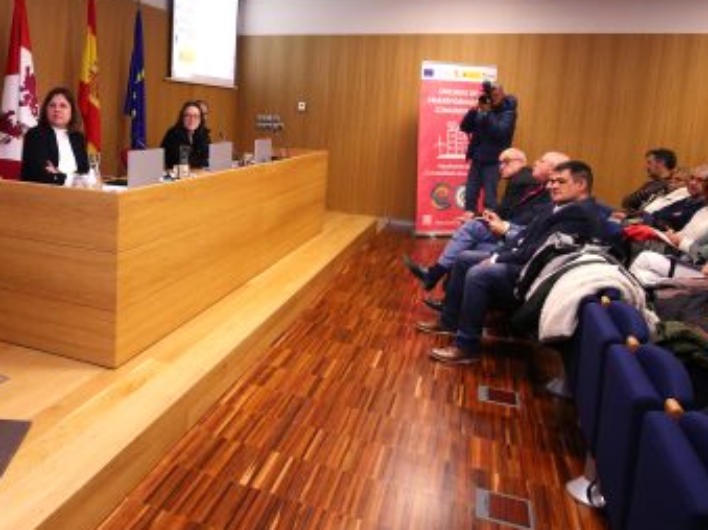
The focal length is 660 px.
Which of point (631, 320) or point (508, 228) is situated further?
point (508, 228)

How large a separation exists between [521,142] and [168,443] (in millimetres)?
6211

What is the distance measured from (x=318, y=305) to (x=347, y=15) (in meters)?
4.62

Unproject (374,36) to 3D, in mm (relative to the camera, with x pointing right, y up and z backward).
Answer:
(235, 2784, -7963)

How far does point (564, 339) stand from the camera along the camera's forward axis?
9.69 ft

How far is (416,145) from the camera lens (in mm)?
8114

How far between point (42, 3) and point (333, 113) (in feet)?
13.7

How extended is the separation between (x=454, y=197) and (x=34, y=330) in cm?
552

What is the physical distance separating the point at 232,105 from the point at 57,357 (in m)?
5.95

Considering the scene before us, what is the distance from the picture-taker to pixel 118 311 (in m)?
2.84

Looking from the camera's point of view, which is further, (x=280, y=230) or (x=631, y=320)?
(x=280, y=230)

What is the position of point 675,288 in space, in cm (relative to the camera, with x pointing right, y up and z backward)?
(156, -11, -354)

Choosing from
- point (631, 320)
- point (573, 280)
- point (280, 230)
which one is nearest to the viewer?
point (631, 320)

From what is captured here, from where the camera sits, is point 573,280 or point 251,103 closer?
point 573,280

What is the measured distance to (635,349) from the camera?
7.35 ft

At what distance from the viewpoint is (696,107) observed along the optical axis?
7.46 metres

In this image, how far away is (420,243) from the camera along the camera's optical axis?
7.45 m

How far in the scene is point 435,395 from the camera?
137 inches

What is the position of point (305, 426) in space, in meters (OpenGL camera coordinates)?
(-0.23, -0.72, -2.98)

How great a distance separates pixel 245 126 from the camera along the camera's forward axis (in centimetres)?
848

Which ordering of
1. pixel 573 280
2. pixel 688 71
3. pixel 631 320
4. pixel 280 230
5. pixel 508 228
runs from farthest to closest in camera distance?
pixel 688 71 > pixel 280 230 > pixel 508 228 > pixel 573 280 > pixel 631 320

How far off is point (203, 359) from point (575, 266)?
173 cm

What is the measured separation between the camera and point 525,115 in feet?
25.5
